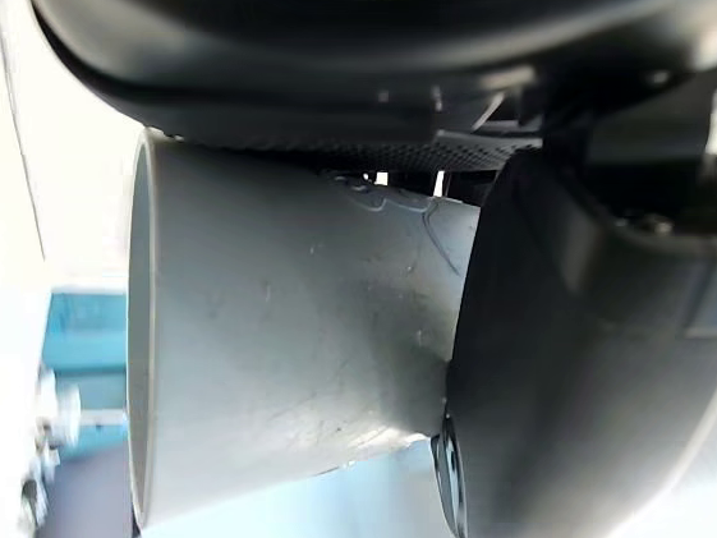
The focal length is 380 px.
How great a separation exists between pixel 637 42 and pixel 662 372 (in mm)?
37

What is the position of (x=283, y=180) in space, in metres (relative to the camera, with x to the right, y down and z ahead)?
(-0.014, -0.017, 0.073)

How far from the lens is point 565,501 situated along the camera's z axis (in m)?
0.058

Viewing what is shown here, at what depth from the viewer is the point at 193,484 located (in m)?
0.062

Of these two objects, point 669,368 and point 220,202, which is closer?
point 669,368

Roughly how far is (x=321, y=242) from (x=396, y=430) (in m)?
0.038

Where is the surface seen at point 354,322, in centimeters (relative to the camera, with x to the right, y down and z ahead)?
(-0.1, 1.0, 6.8)

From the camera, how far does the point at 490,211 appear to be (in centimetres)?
5.7

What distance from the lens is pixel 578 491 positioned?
5.6cm

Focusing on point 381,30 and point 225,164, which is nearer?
point 381,30

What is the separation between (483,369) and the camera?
0.203ft

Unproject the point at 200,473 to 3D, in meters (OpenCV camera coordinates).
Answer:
(-0.025, 0.033, 0.061)

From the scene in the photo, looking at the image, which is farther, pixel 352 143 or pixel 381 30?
pixel 352 143

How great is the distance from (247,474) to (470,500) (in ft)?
0.132

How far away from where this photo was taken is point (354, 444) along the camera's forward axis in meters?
0.070

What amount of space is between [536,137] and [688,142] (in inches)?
0.76

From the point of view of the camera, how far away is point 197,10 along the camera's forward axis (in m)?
0.043

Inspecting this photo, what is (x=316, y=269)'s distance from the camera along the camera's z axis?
67 millimetres

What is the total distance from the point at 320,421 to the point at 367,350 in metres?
0.014

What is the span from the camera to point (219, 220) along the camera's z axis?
0.206 feet
